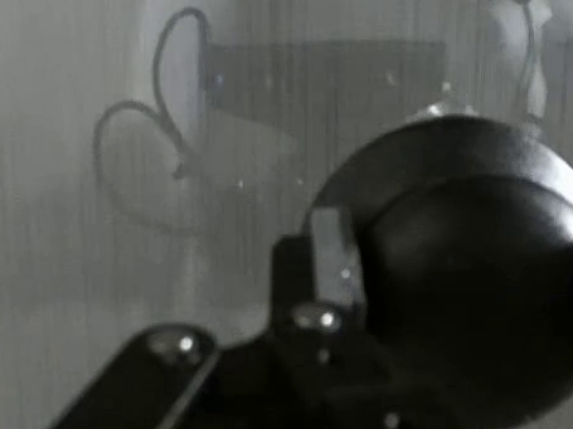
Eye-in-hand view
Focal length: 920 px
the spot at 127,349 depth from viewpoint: 12 centimetres
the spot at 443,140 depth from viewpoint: 17 centimetres
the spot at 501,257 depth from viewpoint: 15 centimetres
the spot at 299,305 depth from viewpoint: 13 centimetres
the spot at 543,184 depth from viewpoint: 16 centimetres
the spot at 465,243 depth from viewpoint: 15 centimetres
